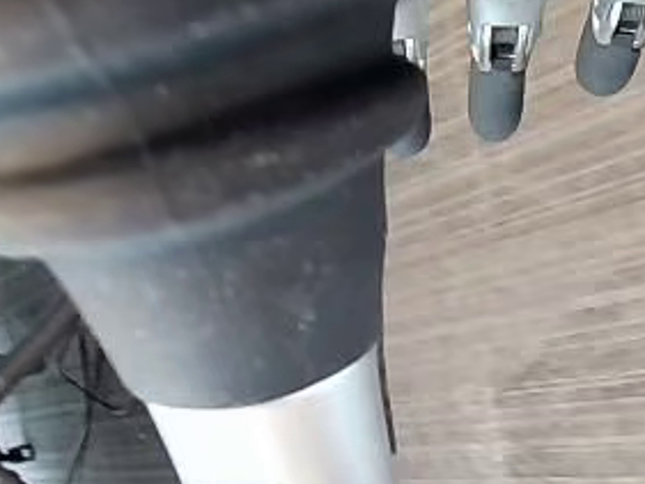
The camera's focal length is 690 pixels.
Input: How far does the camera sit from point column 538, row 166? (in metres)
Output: Around 0.657 metres.
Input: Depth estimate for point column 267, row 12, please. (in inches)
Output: Maybe 2.1 inches.
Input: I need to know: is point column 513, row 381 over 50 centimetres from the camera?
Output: yes
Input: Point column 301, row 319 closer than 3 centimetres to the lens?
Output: no
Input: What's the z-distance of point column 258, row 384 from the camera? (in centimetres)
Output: Point column 258, row 384 sits about 7.4 centimetres away.
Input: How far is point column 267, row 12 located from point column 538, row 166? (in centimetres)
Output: 64.1 centimetres
